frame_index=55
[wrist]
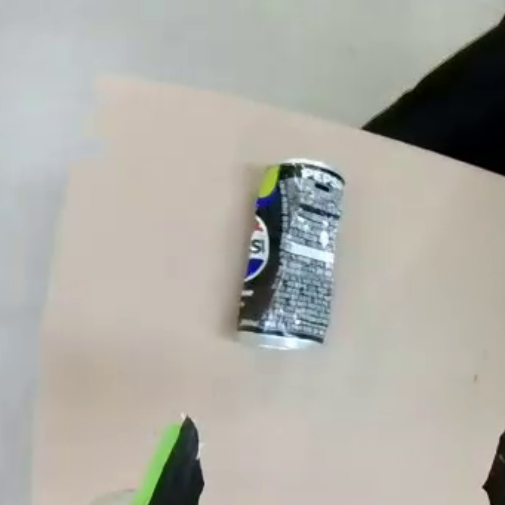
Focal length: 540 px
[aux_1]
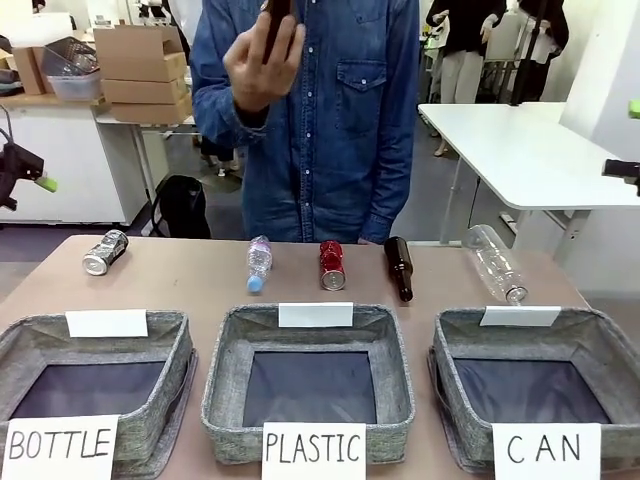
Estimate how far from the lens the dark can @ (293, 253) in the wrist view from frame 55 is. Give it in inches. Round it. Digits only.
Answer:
12
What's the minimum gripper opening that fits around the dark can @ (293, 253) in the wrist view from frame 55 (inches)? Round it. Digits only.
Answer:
2
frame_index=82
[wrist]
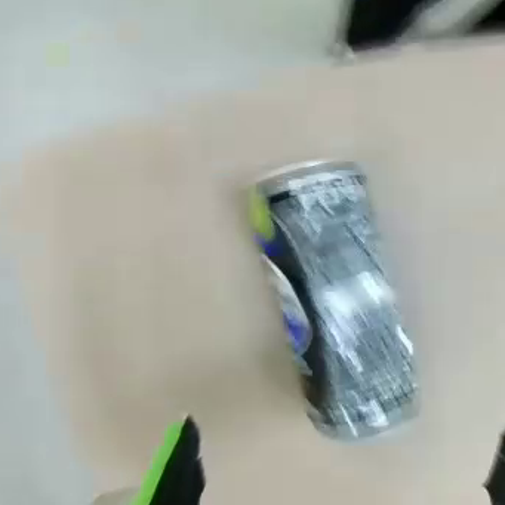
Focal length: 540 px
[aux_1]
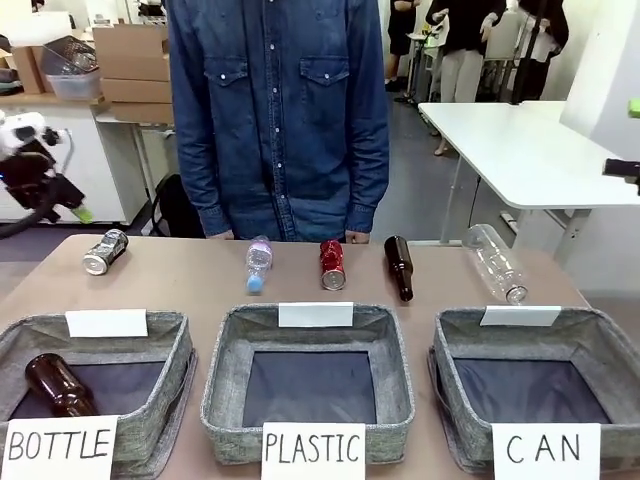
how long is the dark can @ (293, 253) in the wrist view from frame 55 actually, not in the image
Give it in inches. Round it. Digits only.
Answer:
4
